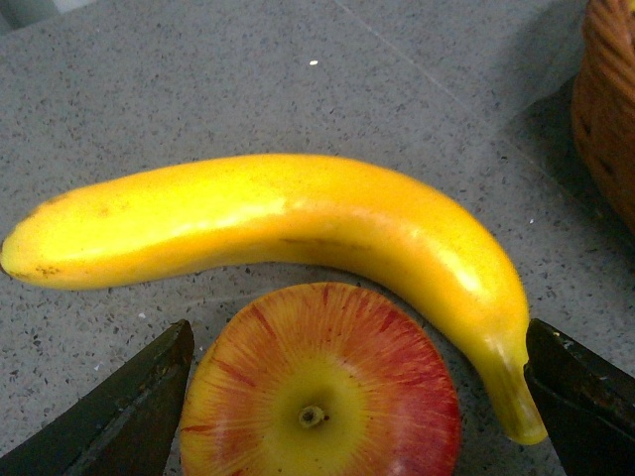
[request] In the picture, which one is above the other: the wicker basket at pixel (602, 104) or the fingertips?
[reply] The wicker basket at pixel (602, 104)
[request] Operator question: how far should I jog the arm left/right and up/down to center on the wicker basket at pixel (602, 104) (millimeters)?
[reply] Right by 100 millimeters / up by 41 millimeters
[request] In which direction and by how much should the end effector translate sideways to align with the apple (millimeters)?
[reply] Left by 8 millimeters
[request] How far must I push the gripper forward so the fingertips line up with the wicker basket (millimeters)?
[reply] 79 millimeters
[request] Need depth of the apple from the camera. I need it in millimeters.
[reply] 84 millimeters
